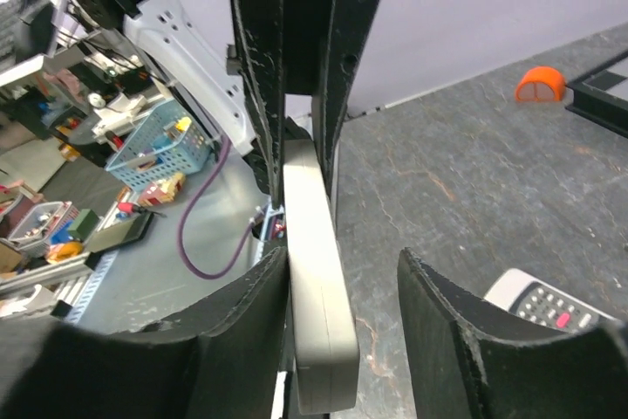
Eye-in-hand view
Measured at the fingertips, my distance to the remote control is 27.1 centimetres.
